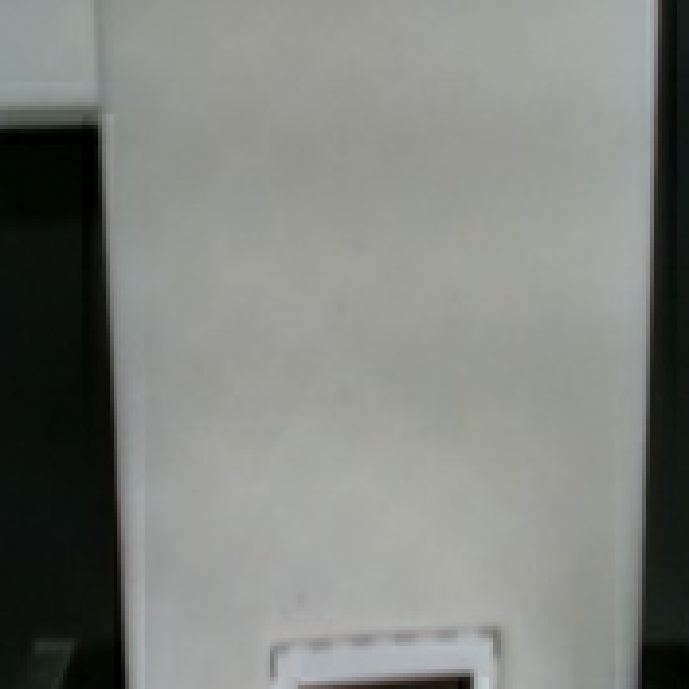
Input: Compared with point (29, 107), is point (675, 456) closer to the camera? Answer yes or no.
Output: No
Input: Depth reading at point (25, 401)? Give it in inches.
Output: 9
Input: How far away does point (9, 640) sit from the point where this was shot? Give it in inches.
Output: 9
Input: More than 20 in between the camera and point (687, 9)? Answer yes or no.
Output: No
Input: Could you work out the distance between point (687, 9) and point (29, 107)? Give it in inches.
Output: 10
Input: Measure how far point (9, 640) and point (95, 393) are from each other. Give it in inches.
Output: 2
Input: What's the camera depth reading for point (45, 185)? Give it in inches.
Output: 9
